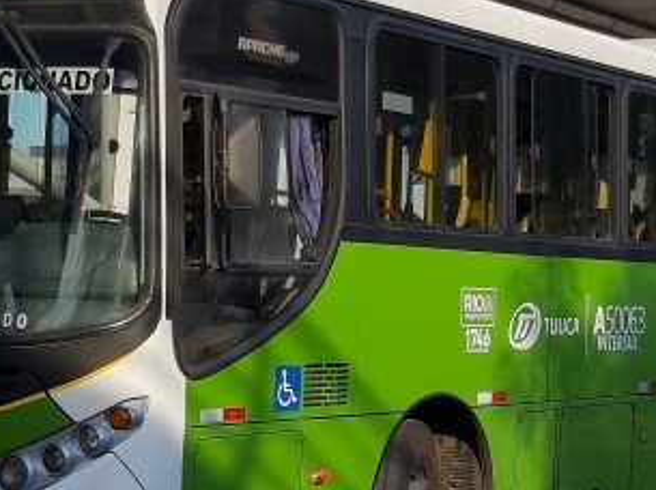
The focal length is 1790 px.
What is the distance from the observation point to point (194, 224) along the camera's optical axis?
7.87m

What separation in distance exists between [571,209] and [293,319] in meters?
3.11

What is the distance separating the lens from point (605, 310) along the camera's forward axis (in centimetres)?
1140

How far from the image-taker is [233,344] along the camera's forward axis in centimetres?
808

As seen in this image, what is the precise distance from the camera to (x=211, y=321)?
795 cm

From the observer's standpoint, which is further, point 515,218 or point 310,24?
point 515,218

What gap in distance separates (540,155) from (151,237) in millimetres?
3715

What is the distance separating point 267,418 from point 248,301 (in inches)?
21.6

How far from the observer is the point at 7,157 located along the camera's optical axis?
7642 millimetres

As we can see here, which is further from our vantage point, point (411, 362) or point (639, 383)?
point (639, 383)

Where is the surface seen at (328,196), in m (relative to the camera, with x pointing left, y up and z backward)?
(0.00, 0.24, -8.83)

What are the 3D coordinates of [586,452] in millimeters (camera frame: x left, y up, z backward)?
(-1600, -1286, -11139)

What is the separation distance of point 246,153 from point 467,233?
230 centimetres

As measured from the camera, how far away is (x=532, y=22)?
422 inches

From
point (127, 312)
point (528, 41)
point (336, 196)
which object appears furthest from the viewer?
point (528, 41)

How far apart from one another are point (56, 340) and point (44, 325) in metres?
0.10

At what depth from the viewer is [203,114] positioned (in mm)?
7939

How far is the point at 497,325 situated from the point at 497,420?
0.54 meters

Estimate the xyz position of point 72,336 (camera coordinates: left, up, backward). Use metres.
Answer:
(1.06, -0.38, -7.45)

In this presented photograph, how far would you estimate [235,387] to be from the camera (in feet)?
26.4

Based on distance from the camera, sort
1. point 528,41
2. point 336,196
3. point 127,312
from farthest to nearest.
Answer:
point 528,41, point 336,196, point 127,312

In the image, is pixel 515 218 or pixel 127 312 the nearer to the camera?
pixel 127 312

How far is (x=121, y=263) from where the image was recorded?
7581mm
